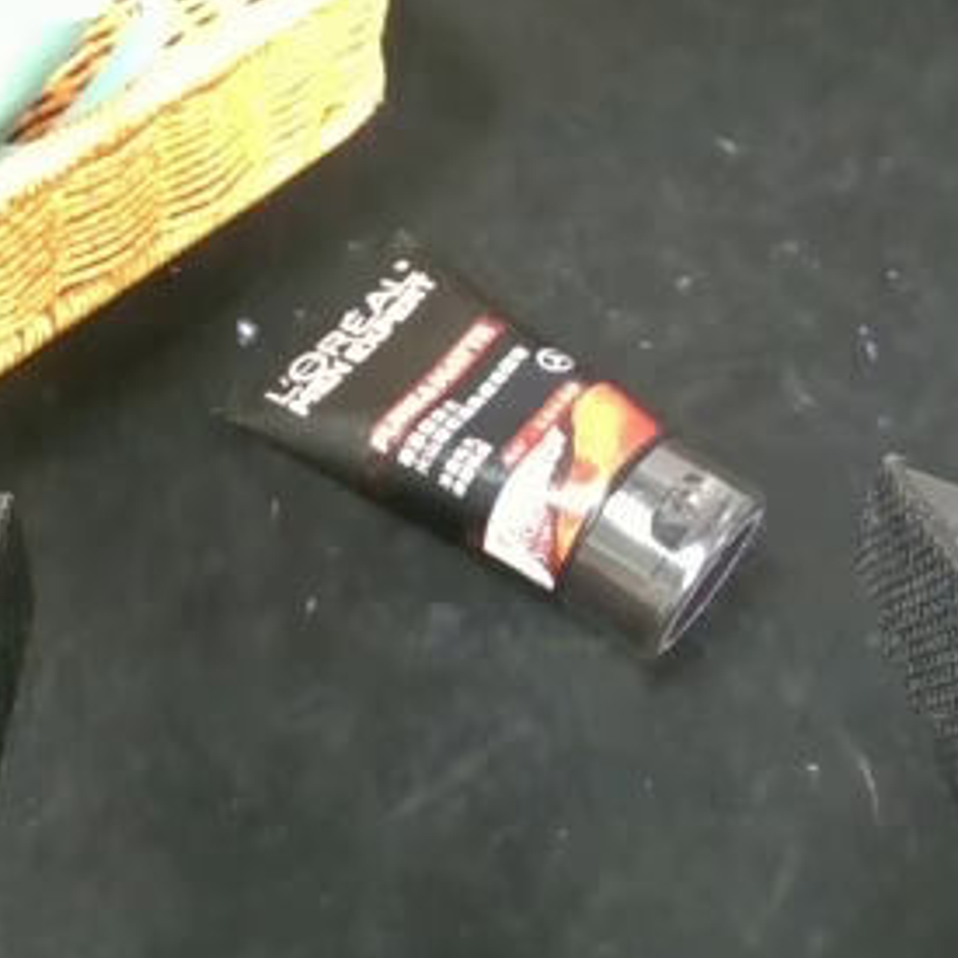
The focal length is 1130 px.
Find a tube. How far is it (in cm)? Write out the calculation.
Location: (419, 398)
Edge pixels: (443, 532), (570, 354)
Apparent size = √((570 - 443)² + (532 - 354)²) = 219 px
Physical size ≈ 5.4 cm
Distance = focal length × physical size / apparent size = 1130 × 5.4 / 219 = 27.9 cm
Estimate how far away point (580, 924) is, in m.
0.27
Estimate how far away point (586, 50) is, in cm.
34.2
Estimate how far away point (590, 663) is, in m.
0.29
